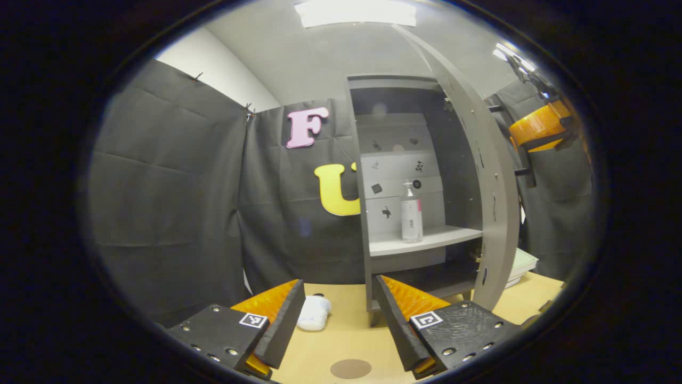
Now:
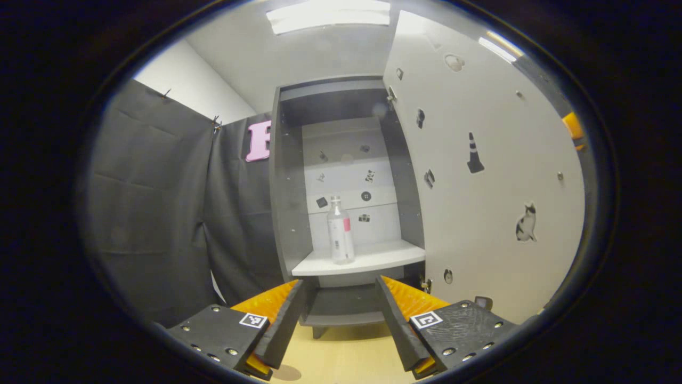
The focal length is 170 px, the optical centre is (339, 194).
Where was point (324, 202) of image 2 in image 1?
[378, 189]
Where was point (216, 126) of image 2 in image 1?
[248, 113]
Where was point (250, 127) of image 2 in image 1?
[290, 115]
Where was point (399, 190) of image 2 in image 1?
[447, 179]
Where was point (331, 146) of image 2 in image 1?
[384, 137]
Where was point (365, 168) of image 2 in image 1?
[415, 158]
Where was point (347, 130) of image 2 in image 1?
[397, 123]
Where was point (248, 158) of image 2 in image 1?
[289, 145]
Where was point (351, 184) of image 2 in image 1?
[403, 173]
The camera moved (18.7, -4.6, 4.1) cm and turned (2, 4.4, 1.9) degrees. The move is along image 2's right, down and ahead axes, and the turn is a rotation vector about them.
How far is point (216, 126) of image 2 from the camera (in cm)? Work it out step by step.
Match in image 1: (248, 113)
Lens distortion: too large to triangulate
Estimated depth ≈ 112.5 cm
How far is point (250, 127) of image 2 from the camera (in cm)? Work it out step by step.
Match in image 1: (290, 115)
Lens distortion: too large to triangulate
Estimated depth ≈ 108.5 cm
